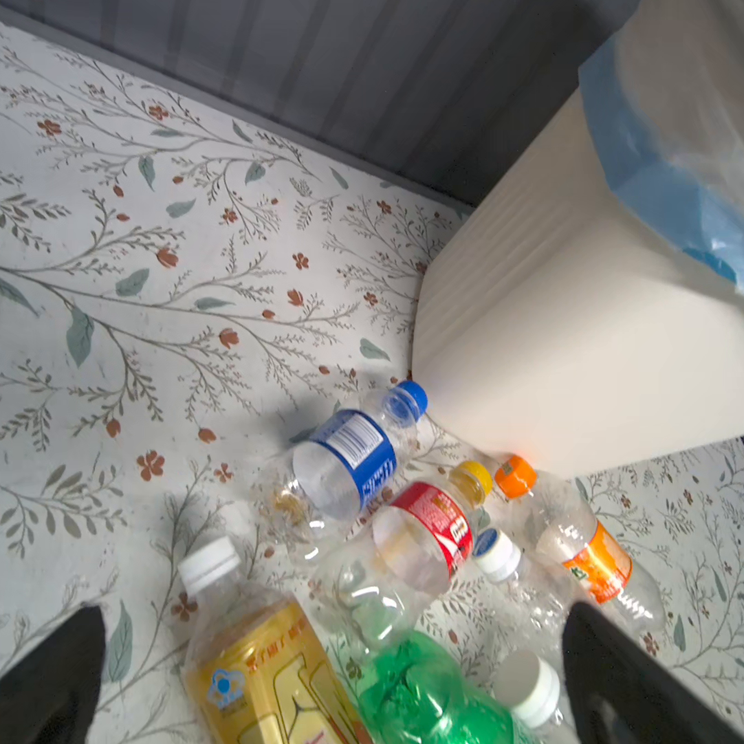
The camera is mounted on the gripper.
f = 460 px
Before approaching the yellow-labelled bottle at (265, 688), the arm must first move 2.9 centimeters left and 12.7 centimeters down.
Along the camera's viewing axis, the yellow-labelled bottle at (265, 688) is 20.9 centimeters out.
